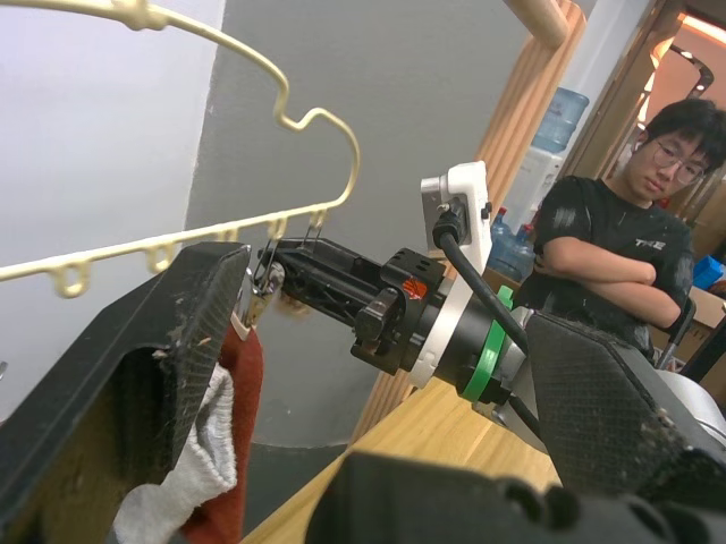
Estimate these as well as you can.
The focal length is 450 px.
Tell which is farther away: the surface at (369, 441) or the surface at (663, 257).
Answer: The surface at (663, 257)
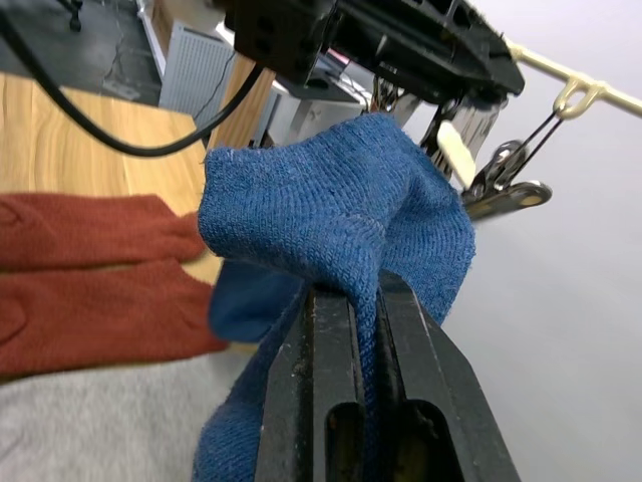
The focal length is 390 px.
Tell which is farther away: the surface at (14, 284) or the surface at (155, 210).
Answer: The surface at (155, 210)
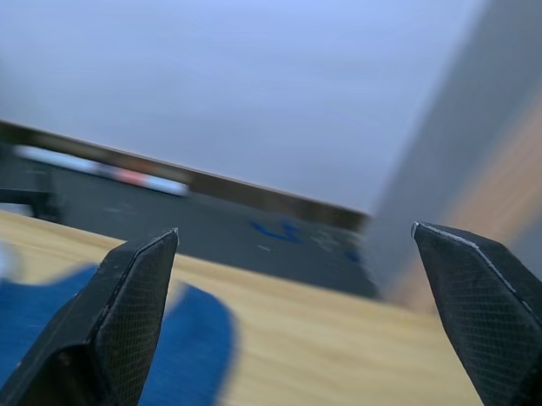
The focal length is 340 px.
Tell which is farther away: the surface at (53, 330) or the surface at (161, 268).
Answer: The surface at (161, 268)
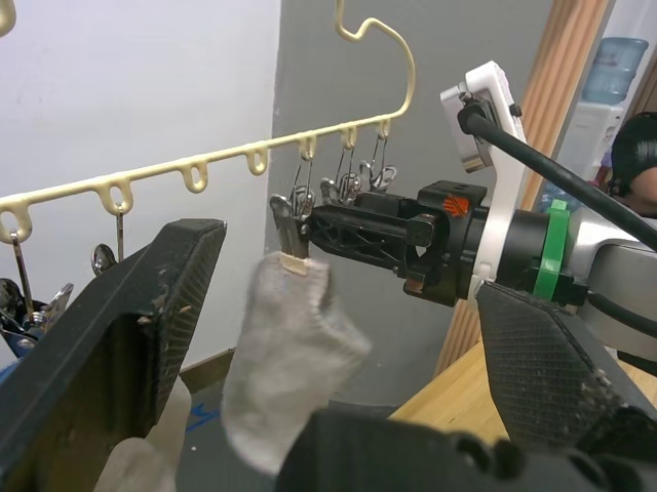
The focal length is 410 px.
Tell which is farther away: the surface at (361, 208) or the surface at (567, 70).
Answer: The surface at (567, 70)
